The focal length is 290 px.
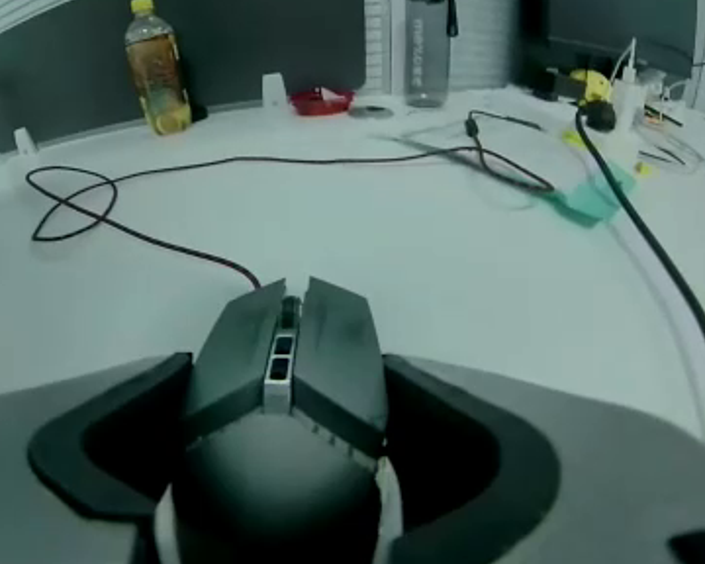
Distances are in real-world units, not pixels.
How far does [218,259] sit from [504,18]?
0.673 metres

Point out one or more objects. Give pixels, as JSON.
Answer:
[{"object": "dark computer mouse", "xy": [277, 523]}]

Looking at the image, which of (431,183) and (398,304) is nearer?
(398,304)

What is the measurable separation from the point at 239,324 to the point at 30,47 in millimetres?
652

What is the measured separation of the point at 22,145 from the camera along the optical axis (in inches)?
12.35

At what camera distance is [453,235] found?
0.628ft

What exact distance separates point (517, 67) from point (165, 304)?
73.0 cm

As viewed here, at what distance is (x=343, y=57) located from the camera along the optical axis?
15.69 inches

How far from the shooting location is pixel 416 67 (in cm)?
37.2

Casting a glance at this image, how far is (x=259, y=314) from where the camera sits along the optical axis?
11.3 cm

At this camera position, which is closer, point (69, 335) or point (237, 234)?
point (69, 335)

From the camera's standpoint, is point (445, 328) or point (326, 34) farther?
point (326, 34)

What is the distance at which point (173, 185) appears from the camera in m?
0.236

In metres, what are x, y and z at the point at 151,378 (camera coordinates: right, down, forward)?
(-0.058, 0.032, 0.077)

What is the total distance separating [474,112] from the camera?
1.064 ft

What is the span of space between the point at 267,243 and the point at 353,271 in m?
0.059

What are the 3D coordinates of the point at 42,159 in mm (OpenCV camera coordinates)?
(-535, -187, 302)

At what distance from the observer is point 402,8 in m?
0.373
